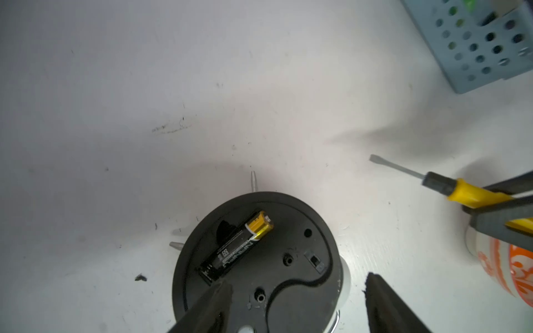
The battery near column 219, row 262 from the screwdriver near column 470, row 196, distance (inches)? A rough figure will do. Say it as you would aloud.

Eight inches

